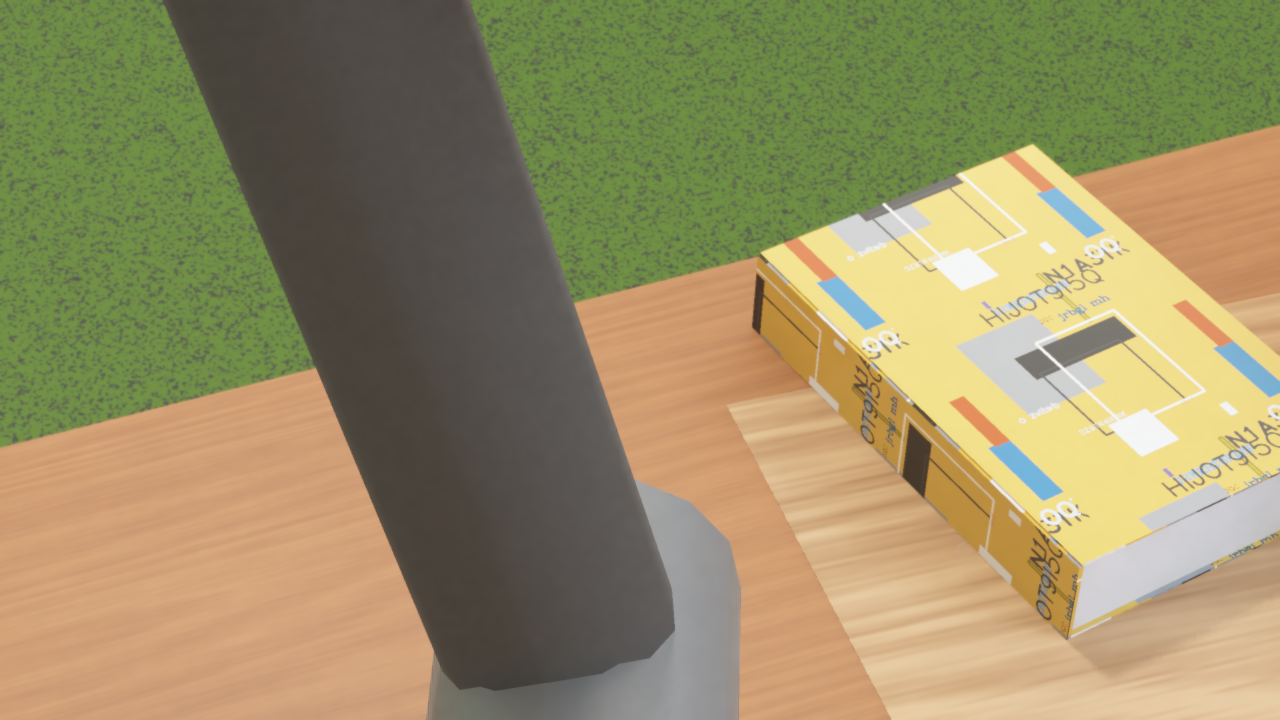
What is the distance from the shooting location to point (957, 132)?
111.44 inches

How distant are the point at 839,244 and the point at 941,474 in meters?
0.105

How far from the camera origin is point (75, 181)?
8.963ft

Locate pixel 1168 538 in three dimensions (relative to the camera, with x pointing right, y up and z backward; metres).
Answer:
(0.174, -0.059, -1.091)

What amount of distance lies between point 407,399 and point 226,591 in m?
0.290

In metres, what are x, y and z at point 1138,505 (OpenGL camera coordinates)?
(0.164, -0.048, -1.088)

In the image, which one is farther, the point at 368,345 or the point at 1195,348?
the point at 1195,348

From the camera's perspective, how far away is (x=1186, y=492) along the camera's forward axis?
1093 millimetres

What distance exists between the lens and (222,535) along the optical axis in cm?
110.9

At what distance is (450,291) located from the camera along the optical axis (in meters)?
0.799

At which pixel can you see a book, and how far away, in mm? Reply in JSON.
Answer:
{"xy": [1038, 383], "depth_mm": 1130}

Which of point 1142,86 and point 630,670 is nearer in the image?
point 630,670

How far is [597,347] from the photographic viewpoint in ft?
3.897

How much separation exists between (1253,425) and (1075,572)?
0.095 meters

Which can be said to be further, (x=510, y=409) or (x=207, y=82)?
(x=510, y=409)

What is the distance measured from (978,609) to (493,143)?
363 millimetres

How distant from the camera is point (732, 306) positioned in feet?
3.962

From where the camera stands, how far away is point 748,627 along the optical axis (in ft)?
3.568
